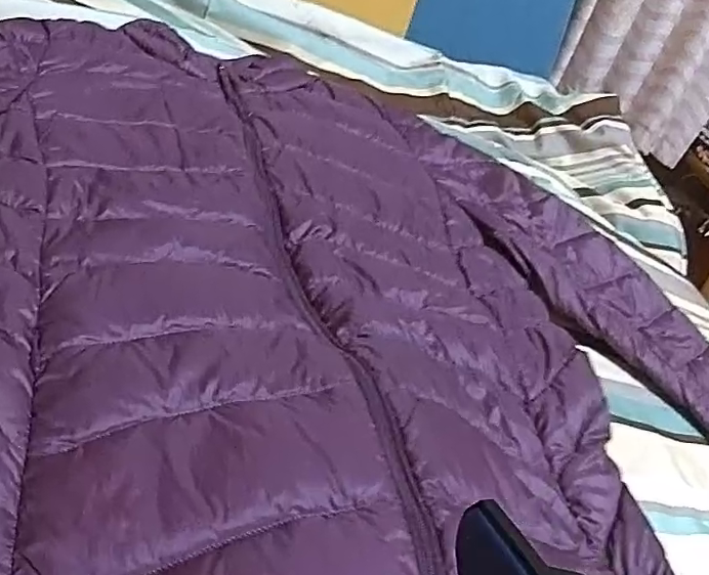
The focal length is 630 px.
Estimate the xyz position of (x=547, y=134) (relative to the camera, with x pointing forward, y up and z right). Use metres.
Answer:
(1.104, 0.278, 0.363)

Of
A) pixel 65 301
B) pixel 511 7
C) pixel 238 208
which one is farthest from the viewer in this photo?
pixel 511 7

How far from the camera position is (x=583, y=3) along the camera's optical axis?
126.0 cm

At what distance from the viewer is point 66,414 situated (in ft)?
0.697

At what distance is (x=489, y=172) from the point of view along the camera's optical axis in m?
0.593

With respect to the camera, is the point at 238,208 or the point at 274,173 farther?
the point at 274,173

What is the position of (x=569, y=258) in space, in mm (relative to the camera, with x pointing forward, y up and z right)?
(569, 29, 203)

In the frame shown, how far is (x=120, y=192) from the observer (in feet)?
1.112

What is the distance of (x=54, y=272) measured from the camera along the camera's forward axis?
0.265 metres

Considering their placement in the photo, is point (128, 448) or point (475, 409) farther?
point (475, 409)

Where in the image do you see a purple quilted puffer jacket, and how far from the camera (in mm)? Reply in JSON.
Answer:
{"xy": [199, 386], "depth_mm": 241}

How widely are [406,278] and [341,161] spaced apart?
5.37 inches

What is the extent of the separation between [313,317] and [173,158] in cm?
14.8

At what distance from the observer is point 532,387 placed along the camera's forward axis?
38.3 cm

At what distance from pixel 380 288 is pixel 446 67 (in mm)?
845

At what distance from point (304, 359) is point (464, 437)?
0.085m

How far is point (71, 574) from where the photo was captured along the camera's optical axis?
0.568 feet

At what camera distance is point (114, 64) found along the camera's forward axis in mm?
444
